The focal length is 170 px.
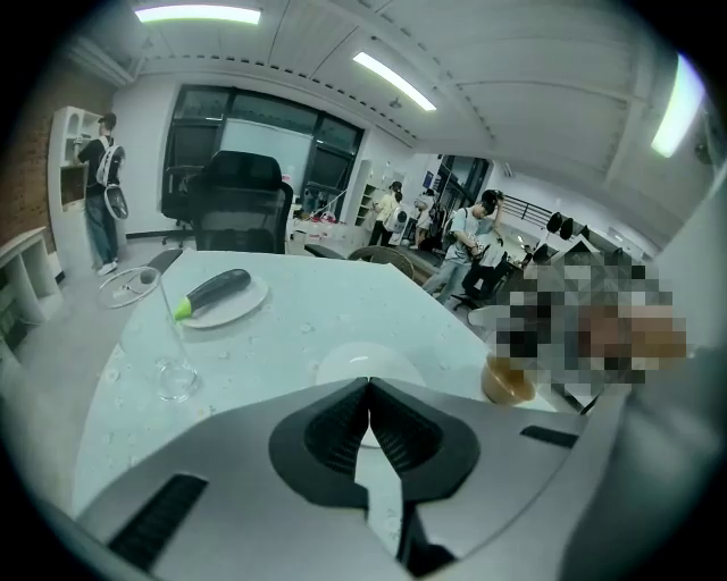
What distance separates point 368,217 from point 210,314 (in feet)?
11.546

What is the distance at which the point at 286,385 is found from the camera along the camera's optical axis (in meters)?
0.181

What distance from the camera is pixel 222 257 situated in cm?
37.3

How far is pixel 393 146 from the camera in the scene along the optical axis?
302.1 centimetres

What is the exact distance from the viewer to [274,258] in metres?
0.458

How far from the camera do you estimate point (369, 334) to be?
309 mm

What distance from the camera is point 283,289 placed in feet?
1.127

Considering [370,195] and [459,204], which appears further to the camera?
[459,204]

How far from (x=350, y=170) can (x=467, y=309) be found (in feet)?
11.716

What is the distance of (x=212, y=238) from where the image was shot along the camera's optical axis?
60.9cm

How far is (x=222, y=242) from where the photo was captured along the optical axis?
0.643 m

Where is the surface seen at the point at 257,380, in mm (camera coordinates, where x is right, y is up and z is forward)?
(-129, -103, 171)

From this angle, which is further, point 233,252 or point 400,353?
point 233,252

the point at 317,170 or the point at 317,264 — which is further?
the point at 317,170

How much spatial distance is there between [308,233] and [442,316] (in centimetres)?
301.3

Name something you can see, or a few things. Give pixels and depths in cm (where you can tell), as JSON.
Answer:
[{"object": "white plate", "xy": [366, 367], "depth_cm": 24.1}, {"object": "black office chair", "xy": [236, 210], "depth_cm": 63.9}, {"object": "brown bowl", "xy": [508, 380]}]

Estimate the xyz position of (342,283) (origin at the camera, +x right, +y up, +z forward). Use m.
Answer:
(-0.063, 0.028, 0.449)

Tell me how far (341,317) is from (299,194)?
140.03 inches
